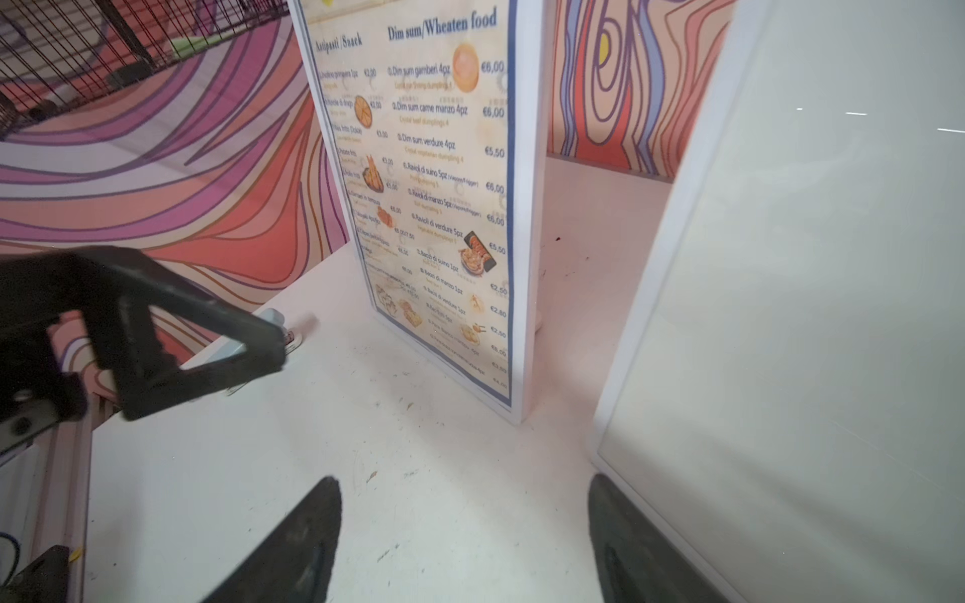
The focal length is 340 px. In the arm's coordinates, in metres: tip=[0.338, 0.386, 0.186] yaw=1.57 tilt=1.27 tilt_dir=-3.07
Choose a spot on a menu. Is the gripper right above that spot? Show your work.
Menu: at (413, 61)
Where the gripper would land: (528, 593)
Gap right in the image ≈ -0.022 m
Gap up in the image ≈ 0.208 m
Image right, in the arm's axes = (cos(yaw), sin(yaw)) = (cos(1.57), sin(1.57)) = (0.001, 1.000)
Image up, in the arm's axes = (-sin(yaw), cos(yaw)) = (-1.000, 0.001)
Move = gap right × image right + gap up × image up = -0.022 × (0.001, 1.000) + 0.208 × (-1.000, 0.001) = (-0.208, -0.022) m
Goal = tip + move = (0.338, 0.386) + (-0.208, -0.022) = (0.130, 0.364) m
Distance to move = √((-0.208)² + (-0.022)²) = 0.209 m
Lined up (within 0.02 m)? 0.209 ≥ 0.02, so no
